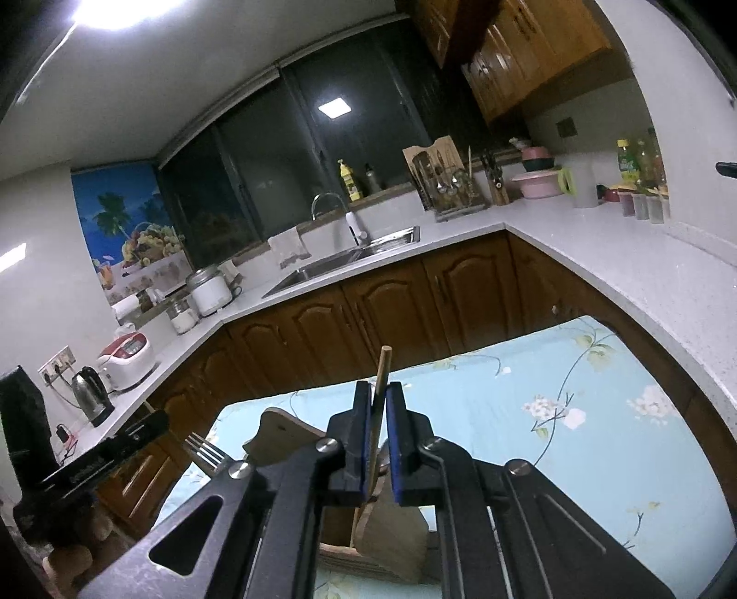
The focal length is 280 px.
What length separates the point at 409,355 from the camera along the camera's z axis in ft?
4.245

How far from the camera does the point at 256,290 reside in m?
1.683

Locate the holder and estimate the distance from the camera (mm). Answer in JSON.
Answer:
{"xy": [383, 539], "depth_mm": 135}

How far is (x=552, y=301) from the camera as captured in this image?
0.696m

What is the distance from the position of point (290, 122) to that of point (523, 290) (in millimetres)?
1748

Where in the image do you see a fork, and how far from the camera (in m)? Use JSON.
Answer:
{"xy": [205, 450], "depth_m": 0.193}

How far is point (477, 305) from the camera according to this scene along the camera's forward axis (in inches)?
44.89

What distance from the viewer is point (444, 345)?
49.09 inches

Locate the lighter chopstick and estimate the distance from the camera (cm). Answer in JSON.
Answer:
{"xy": [380, 392], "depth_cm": 11.4}

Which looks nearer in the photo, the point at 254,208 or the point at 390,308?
the point at 390,308

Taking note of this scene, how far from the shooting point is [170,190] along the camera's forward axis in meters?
1.781

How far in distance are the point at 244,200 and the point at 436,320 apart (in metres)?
1.603

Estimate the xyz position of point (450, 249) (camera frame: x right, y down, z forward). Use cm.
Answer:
(29.3, -25.9, 105.5)

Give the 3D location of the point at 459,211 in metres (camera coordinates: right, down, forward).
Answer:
(0.430, -0.532, 1.331)

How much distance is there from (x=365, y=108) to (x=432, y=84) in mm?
454

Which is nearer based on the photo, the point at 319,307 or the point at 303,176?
the point at 319,307

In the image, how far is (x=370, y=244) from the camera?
152.8cm

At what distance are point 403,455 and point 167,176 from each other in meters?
2.749

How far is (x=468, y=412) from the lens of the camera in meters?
0.342

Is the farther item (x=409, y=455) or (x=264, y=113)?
(x=264, y=113)
